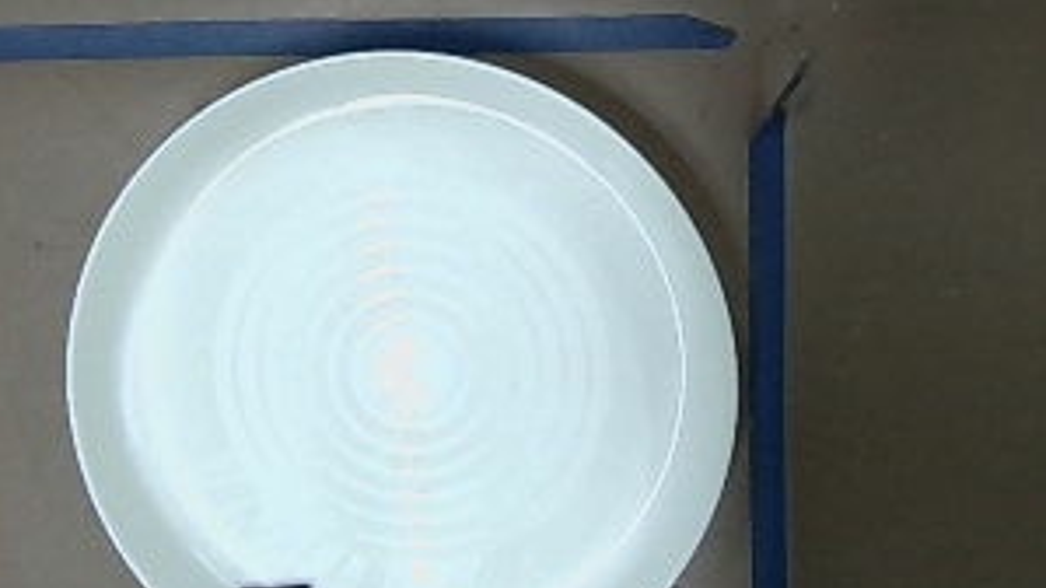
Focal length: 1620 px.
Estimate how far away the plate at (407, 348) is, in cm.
44.9
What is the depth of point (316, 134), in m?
0.45
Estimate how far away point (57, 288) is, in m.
0.46
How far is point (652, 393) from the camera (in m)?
0.45
